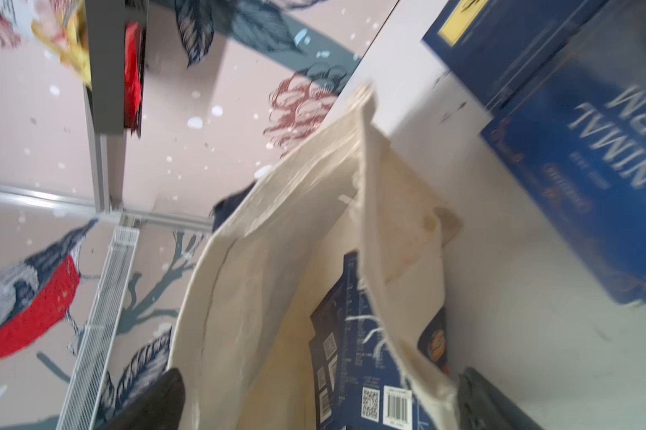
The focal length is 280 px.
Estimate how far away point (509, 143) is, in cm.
21.6
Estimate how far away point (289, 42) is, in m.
0.528
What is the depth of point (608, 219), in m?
0.164
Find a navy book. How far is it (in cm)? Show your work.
Pixel: (607, 138)
Edge pixels: (605, 6), (605, 287)
Apparent size = 287 - 6 = 281 px
Real size ≈ 16.3 cm
Distance = focal length * real size / apparent size = 280 * 16.3 / 281 = 16.2 cm
